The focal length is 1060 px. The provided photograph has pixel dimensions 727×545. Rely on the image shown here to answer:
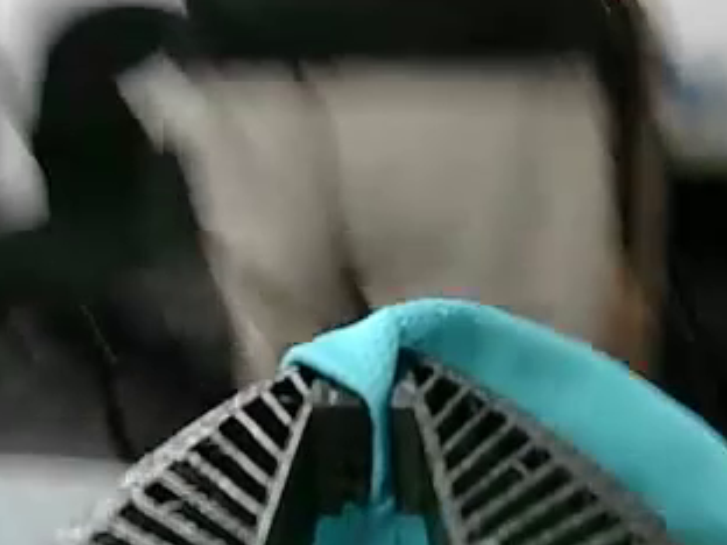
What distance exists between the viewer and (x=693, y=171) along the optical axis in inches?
58.20

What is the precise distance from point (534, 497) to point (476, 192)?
0.635 m

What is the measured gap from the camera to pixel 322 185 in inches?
29.44

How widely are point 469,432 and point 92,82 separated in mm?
1717

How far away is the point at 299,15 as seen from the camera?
697 millimetres

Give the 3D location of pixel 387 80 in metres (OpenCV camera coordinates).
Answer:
(0.016, -0.130, 0.711)

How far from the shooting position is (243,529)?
0.102 meters

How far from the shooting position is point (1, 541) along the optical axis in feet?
2.644

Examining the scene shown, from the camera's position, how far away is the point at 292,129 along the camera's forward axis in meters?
0.733

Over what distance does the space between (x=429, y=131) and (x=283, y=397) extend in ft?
1.982

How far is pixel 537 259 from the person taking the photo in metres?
0.757

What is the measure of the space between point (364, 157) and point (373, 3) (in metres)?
0.108

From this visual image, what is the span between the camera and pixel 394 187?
735 mm

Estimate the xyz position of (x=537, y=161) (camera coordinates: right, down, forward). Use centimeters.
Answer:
(12.1, -7.7, 73.1)

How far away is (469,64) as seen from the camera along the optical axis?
70.3cm

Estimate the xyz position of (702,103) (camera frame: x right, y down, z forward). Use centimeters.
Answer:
(49.7, -24.7, 152.2)
